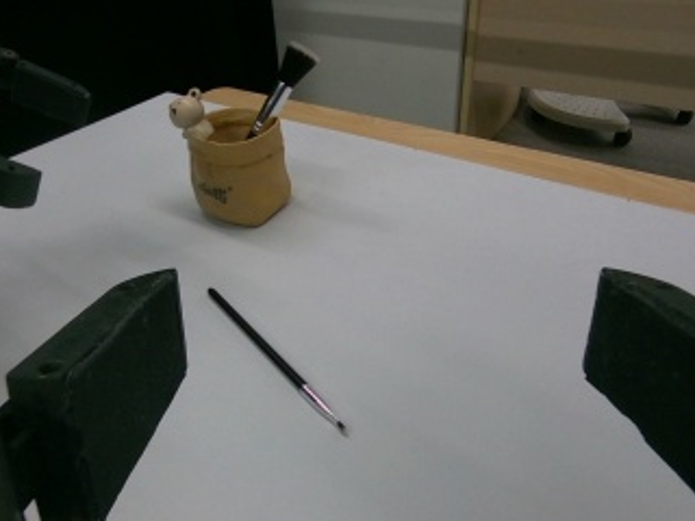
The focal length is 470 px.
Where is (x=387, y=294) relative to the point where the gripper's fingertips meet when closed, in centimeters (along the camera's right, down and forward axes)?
(2.0, 1.7, 21.1)

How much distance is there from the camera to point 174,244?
15.06 inches

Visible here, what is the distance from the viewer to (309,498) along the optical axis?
0.716 feet

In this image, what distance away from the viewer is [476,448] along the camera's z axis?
233 mm

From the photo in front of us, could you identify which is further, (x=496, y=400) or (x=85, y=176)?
(x=85, y=176)

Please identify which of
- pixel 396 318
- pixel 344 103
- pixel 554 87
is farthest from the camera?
pixel 344 103

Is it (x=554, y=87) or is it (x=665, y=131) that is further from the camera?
(x=665, y=131)

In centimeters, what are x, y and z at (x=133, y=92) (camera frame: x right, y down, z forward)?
(-63.8, -50.2, 139.4)

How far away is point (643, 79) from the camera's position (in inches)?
48.45

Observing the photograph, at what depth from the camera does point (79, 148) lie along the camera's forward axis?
0.54m

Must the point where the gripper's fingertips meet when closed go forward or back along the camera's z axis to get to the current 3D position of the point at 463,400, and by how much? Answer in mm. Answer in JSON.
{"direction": "forward", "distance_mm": 142}

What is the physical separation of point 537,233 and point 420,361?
0.16 meters

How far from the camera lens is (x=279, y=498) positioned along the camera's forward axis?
0.22 m

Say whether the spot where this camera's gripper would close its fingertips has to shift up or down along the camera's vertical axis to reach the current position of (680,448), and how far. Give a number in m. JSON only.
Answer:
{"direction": "down", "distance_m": 0.024}

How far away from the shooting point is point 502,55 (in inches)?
55.18

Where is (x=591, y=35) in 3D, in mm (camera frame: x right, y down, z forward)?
(643, -593, 1242)

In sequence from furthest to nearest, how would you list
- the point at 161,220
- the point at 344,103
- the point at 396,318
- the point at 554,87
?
the point at 344,103, the point at 554,87, the point at 161,220, the point at 396,318

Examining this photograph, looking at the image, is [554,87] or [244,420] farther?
[554,87]

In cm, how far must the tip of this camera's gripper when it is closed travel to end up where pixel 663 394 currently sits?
5.9

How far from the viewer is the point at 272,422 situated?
0.25 m

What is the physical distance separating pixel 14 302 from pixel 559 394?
1.202 feet

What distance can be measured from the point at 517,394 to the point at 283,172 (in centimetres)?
24.7

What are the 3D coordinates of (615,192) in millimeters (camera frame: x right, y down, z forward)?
(250, -64, 441)

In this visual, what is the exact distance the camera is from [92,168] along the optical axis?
50.0 centimetres

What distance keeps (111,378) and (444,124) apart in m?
1.64

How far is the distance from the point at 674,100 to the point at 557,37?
34.3 centimetres

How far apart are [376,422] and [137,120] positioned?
1.728 ft
